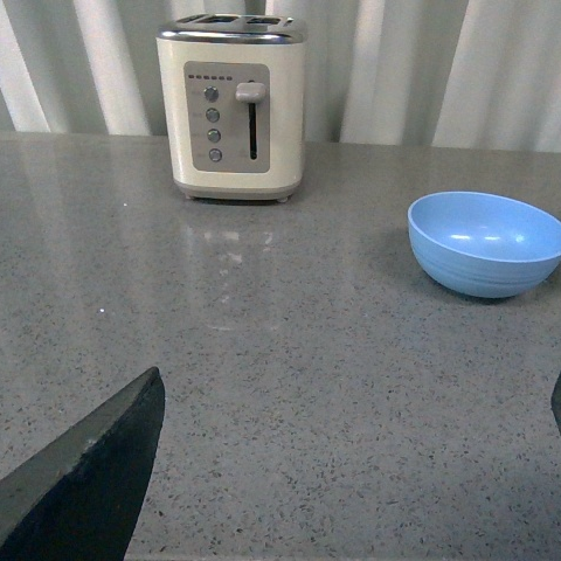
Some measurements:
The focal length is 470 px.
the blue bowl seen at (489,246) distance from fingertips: 0.38m.
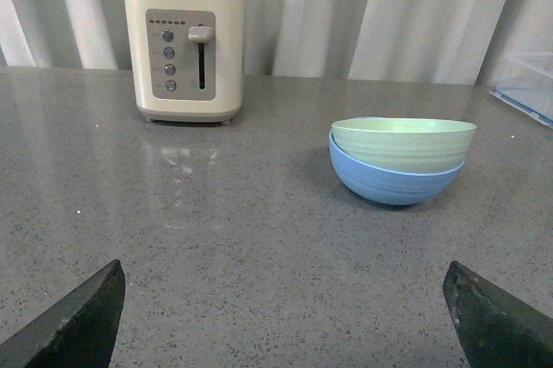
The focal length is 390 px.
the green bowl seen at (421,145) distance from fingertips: 0.29m.
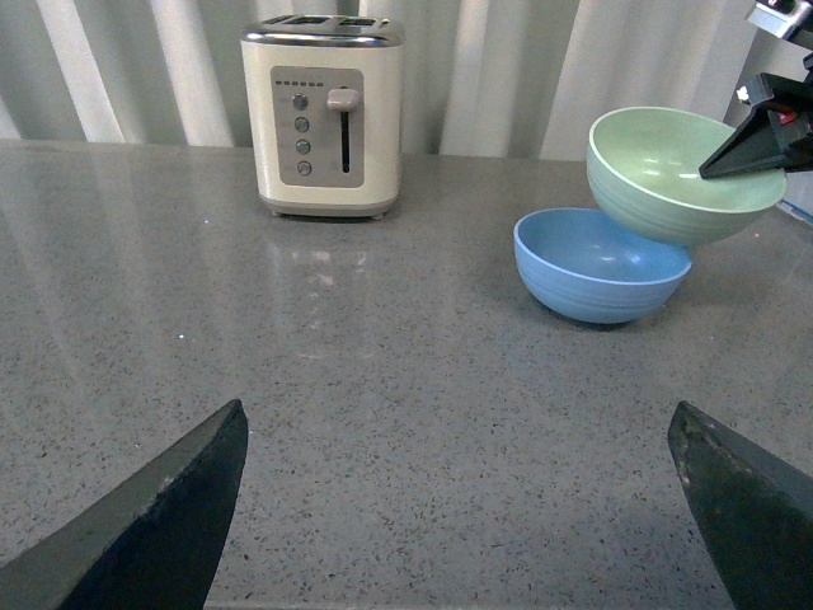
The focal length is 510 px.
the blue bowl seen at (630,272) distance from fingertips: 0.38m.
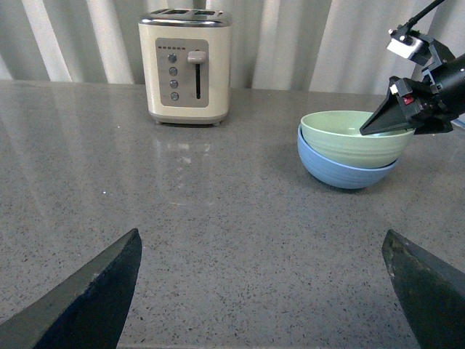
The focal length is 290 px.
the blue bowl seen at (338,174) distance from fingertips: 0.29m.
